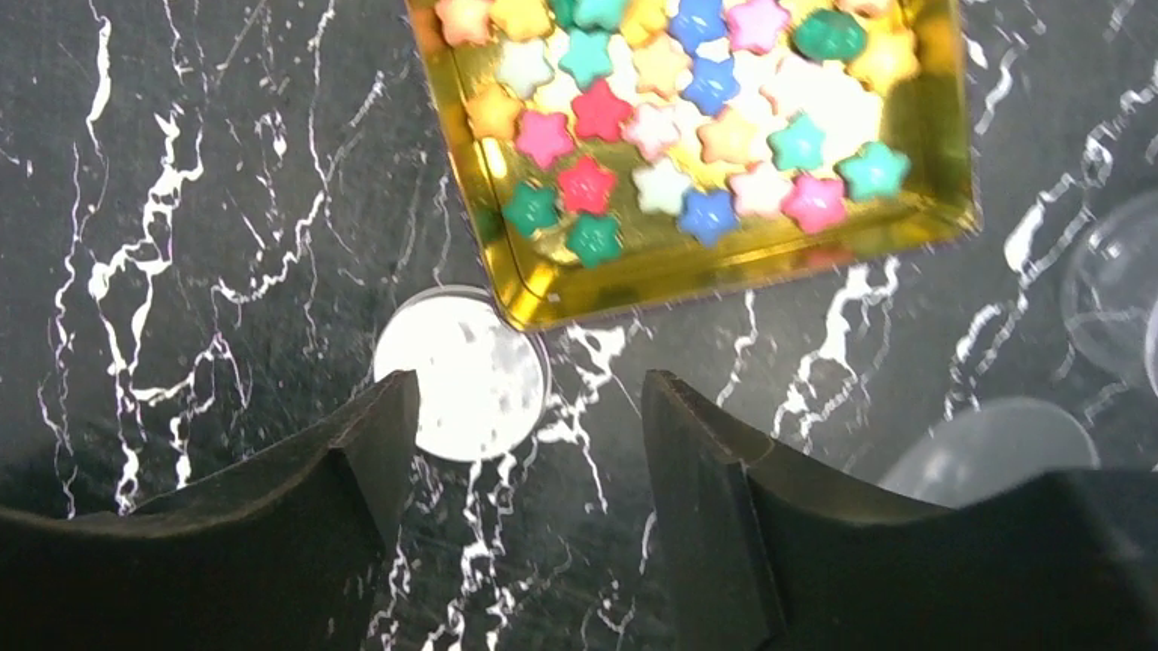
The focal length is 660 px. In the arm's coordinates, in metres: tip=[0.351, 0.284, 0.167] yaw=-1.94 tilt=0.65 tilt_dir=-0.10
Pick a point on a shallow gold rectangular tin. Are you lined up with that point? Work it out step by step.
Shallow gold rectangular tin: pixel (552, 293)
Where the gripper would land if lowered straight down: (592, 265)
Offset right in the image: about -0.017 m
Offset up in the image: about -0.012 m
Image right, in the arm's axes = (cos(yaw), sin(yaw)) = (cos(-1.94), sin(-1.94)) = (-0.361, -0.933)
Image up, in the arm's axes = (-sin(yaw), cos(yaw)) = (0.933, -0.361)
Move = offset right * image right + offset up * image up = -0.017 * (-0.361, -0.933) + (-0.012) * (0.933, -0.361) = (-0.005, 0.020) m
New position = tip + move = (0.351, 0.284) + (-0.005, 0.020) = (0.346, 0.304) m
Distance to move = sqrt((-0.005)^2 + 0.020^2) = 0.021 m
Lined up (within 0.02 m)? 0.021 >= 0.02, so no
